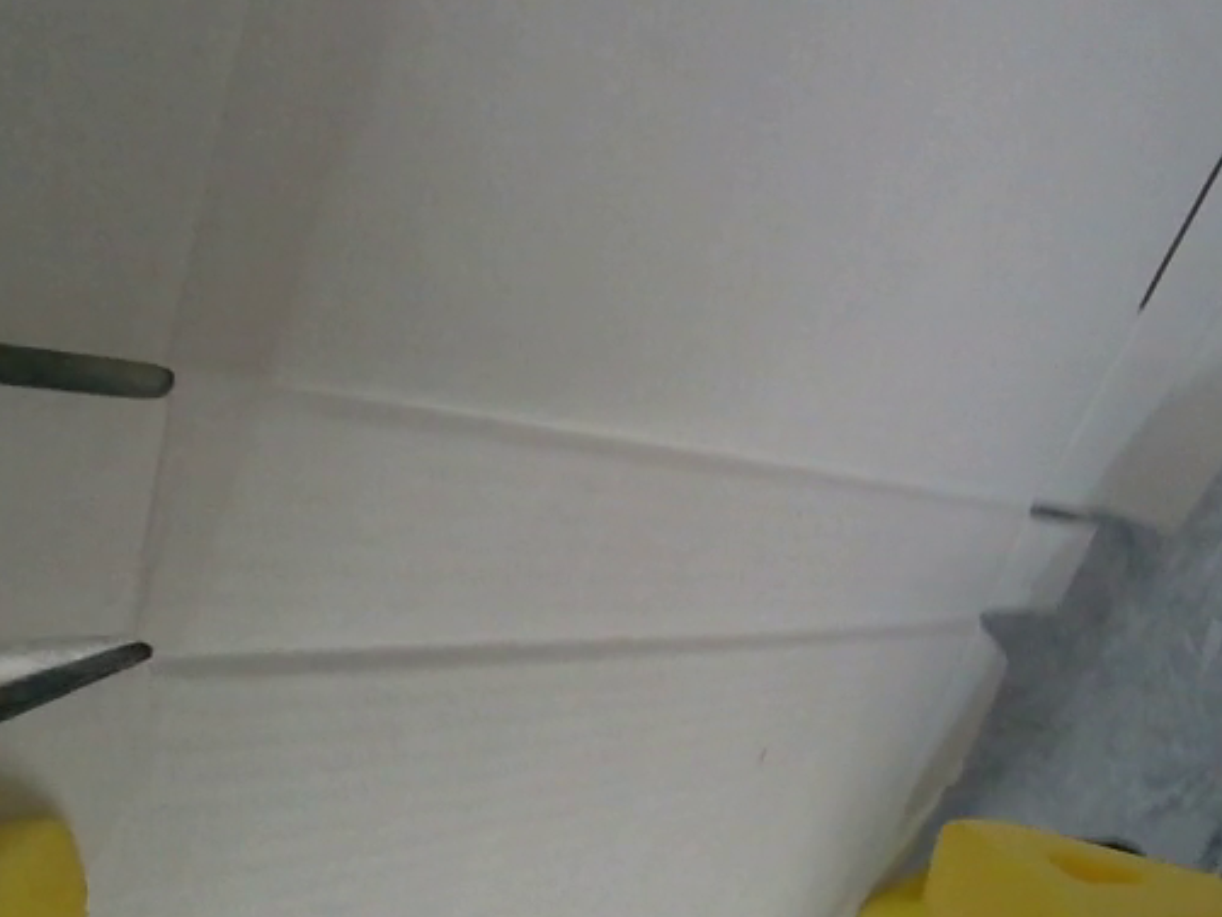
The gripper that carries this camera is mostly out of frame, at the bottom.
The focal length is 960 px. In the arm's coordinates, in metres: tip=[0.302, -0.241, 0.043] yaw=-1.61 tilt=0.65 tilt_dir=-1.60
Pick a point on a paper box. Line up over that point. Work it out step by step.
Paper box: at (624, 251)
Going straight down, the gripper lands at: (348, 719)
Error right in the image ~ 0.039 m
Error up in the image ~ 0.051 m
Image right, in the arm's axes = (cos(yaw), sin(yaw)) = (cos(-1.61), sin(-1.61)) = (-0.039, -0.999)
Image up, in the arm's axes = (-sin(yaw), cos(yaw)) = (0.999, -0.039)
Move = error right * image right + error up * image up = 0.039 * (-0.039, -0.999) + 0.051 * (0.999, -0.039) = (0.049, -0.041) m
New position = tip + move = (0.302, -0.241) + (0.049, -0.041) = (0.351, -0.282) m
Distance to move = sqrt(0.049**2 + (-0.041)**2) = 0.064 m
Lined up to begin with (within 0.02 m)? 0.064 >= 0.02, so no
